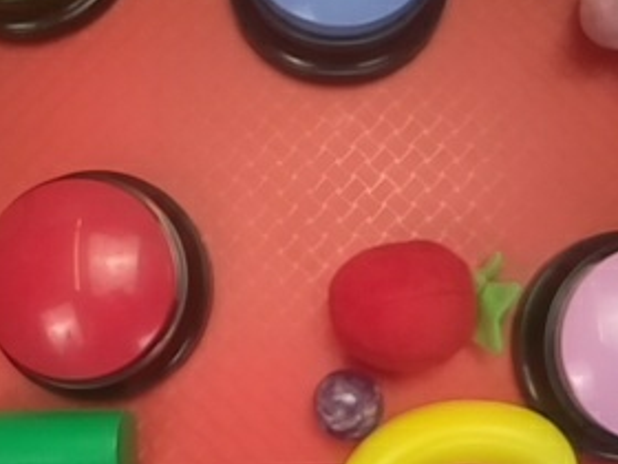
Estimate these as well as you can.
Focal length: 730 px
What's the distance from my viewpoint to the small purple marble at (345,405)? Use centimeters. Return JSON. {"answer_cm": 25.1}
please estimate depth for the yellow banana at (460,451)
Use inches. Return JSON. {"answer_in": 9.6}
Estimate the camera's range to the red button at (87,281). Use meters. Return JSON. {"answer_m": 0.244}
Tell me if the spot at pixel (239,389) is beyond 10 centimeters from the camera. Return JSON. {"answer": true}
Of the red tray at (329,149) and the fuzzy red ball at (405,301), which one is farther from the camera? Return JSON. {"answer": "red tray"}
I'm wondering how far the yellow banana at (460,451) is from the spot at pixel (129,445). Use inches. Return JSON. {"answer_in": 4.7}
